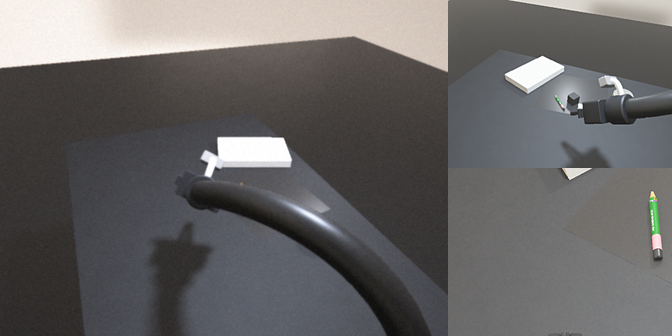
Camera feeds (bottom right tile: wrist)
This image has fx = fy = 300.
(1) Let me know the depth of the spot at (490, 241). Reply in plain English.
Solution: From the lens, the spot at (490, 241) is about 39.8cm away.
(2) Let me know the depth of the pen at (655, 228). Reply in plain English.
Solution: From the lens, the pen at (655, 228) is about 30.8cm away.
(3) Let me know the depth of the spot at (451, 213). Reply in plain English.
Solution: From the lens, the spot at (451, 213) is about 47.3cm away.
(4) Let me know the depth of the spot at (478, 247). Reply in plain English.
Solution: From the lens, the spot at (478, 247) is about 39.9cm away.
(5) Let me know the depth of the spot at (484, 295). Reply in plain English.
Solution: From the lens, the spot at (484, 295) is about 34.4cm away.
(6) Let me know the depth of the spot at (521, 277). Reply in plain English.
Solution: From the lens, the spot at (521, 277) is about 34.1cm away.
